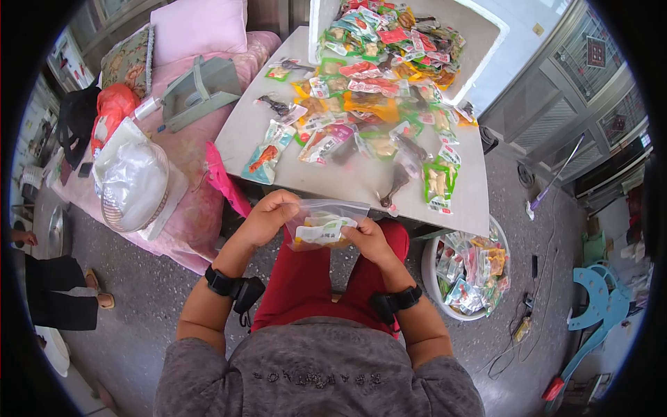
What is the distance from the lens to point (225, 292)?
0.289 m

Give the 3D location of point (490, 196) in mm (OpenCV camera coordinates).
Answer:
(974, -80, 1069)

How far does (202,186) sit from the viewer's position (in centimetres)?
53.1

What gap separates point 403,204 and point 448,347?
326 millimetres

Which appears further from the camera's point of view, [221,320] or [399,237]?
[399,237]

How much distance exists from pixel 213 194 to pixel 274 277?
33.2 cm

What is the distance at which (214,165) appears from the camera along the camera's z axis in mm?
454

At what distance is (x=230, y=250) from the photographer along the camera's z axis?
0.290m

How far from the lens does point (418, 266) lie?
902 millimetres

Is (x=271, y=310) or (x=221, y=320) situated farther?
(x=271, y=310)

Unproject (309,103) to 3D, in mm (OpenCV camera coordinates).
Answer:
(-68, -281, 517)

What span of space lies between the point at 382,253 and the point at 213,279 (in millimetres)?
287

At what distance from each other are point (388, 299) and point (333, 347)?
0.164 meters

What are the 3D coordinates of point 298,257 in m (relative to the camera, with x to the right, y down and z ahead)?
(-0.078, 0.103, 0.443)

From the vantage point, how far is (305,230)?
0.345 m

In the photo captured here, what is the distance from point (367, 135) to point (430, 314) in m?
0.430

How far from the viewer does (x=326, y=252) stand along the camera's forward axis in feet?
1.599

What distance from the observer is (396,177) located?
0.486 m

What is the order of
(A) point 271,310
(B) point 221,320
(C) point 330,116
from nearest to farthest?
(B) point 221,320 → (A) point 271,310 → (C) point 330,116

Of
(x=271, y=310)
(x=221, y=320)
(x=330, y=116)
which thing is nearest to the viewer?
(x=221, y=320)

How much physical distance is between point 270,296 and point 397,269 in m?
0.291

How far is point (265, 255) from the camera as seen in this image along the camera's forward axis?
0.860 m
